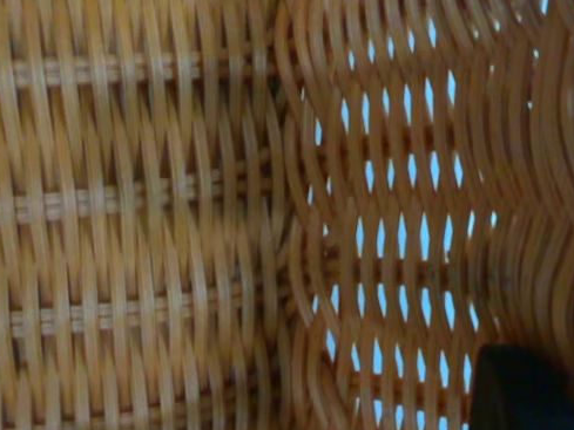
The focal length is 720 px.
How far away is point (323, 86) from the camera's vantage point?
0.616ft

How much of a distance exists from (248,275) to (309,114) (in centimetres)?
4.8

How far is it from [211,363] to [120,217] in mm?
48

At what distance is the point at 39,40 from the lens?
0.18 meters

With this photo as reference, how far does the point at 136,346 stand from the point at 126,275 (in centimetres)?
2.0

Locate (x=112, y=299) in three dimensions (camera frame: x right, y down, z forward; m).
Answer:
(-0.047, 0.023, 0.193)

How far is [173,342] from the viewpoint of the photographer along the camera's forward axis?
19.8cm

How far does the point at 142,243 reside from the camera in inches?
7.64

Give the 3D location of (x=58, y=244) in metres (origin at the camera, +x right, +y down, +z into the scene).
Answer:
(-0.060, 0.008, 0.189)

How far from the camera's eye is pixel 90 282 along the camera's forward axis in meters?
0.19

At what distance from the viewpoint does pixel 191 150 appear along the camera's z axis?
7.68 inches

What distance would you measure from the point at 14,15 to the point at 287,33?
0.225ft

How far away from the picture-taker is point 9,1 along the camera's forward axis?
0.18 m

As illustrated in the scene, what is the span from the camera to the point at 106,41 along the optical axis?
0.19m

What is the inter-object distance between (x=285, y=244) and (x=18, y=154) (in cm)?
7.4

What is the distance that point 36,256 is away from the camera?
188mm

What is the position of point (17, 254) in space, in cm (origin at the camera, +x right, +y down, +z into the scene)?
(-6.9, 1.0, 18.7)
